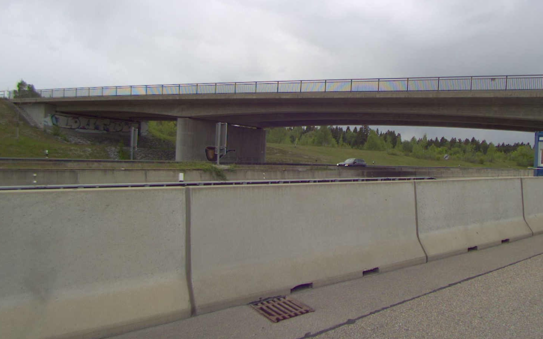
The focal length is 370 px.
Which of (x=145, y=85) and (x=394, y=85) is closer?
(x=394, y=85)

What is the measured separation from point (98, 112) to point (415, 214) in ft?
203

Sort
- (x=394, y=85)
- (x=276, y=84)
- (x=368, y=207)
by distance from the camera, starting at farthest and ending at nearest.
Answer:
(x=276, y=84) → (x=394, y=85) → (x=368, y=207)

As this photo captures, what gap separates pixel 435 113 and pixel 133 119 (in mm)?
48633

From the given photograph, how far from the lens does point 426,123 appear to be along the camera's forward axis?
41.1 m

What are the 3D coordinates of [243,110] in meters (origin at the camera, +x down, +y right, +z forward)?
(-6.26, -3.01, 40.70)

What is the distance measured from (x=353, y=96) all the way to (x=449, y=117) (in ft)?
35.4

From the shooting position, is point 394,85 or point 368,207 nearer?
point 368,207

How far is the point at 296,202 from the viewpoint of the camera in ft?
14.3

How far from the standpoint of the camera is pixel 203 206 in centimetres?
378

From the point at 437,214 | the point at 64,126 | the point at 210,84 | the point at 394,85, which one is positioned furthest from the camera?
the point at 64,126

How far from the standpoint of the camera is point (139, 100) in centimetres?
4618

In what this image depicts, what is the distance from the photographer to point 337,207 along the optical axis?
4676mm

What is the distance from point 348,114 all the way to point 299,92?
6.28m

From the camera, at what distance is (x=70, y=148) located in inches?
1758

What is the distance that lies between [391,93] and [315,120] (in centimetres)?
1709

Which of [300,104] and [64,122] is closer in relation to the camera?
[300,104]

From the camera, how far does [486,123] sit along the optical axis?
38.2m

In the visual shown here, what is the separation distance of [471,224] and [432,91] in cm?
2910

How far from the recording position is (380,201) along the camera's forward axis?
5.06 meters

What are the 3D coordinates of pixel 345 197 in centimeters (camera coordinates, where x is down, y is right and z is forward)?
(36, 97, 477)

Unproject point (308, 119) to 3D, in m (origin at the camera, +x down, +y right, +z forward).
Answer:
(-5.69, 4.44, 43.06)

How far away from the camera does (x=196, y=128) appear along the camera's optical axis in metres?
45.0
